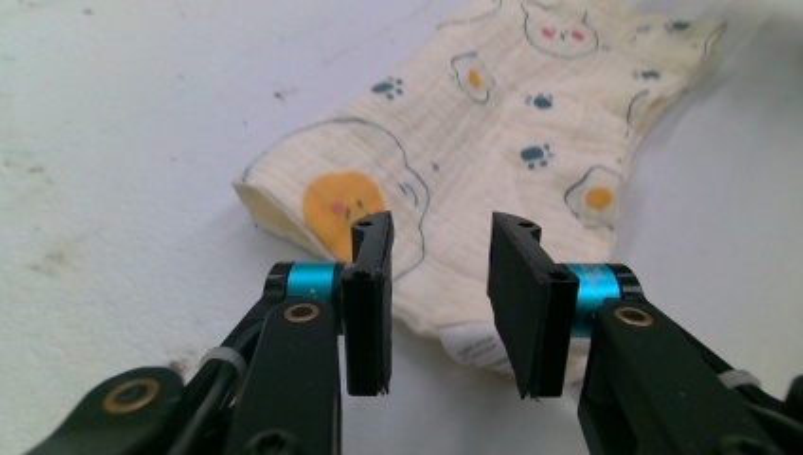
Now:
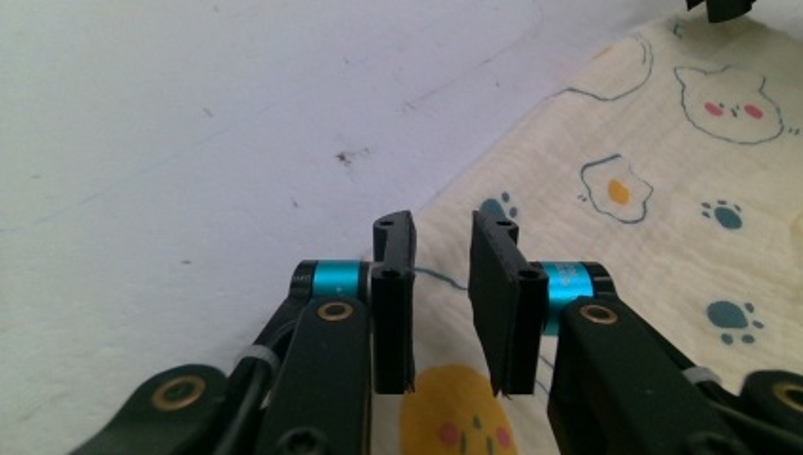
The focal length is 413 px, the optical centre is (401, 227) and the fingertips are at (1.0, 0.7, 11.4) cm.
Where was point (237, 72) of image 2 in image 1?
[200, 52]
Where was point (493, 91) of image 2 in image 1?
[389, 47]
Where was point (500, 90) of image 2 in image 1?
[395, 46]
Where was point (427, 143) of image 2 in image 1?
[339, 82]
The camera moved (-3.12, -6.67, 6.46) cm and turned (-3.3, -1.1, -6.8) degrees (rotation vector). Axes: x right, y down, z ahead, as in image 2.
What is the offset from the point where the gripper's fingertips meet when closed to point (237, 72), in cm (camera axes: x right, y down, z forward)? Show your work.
Match in image 1: (200, 52)
Lens distortion: small
Without the rotation = (200, 52) rotated by (3.3, 1.1, 6.8) degrees = (228, 2)
Disparity in y = 2 - 72 = -70 px
Pixels from centre = 2 - 227 = -225 px
Depth = (focal length * move down - pixels from centre * move ahead) / disparity = (413 * (-6.67) - (-225) * 6.46) / (-70) = (-2754.71 - (-1453.5)) / (-70) = -1301.21 / (-70) = 18.6 cm
Right of the camera = (x - centre x) * depth / focal length = (237 - 401) * 18.6 / 413 = -7.4 cm
Down from the camera = (y - centre y) * depth / focal length = (72 - 227) * 18.6 / 413 = -7.0 cm
Offset = (right, down, depth) - fingertips = (-7.4, -7.0, 18.6) - (1.0, 0.7, 11.4) = (-8.4, -7.7, 7.2) cm
Would the fingertips close on that exact spot? no
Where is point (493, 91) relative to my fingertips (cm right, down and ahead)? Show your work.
Match in image 1: (389, 47)
Lens distortion: small
Without the rotation = (389, 47) rotated by (3.3, 1.1, 6.8) degrees = (420, 18)
Disparity in x = 420 - 493 = -73 px
Pixels from centre = 420 - 401 = 19 px
Depth = (focal length * move right - pixels from centre * move ahead) / disparity = (413 * (-3.12) - 19 * 6.46) / (-73) = (-1288.56 - 122.74) / (-73) = -1411.3 / (-73) = 19.3 cm
Right of the camera = (x - centre x) * depth / focal length = (493 - 401) * 19.3 / 413 = 4.3 cm
Down from the camera = (y - centre y) * depth / focal length = (91 - 227) * 19.3 / 413 = -6.4 cm
Offset = (right, down, depth) - fingertips = (4.3, -6.4, 19.3) - (1.0, 0.7, 11.4) = (3.3, -7.1, 7.9) cm
Would the fingertips close on that exact spot? no
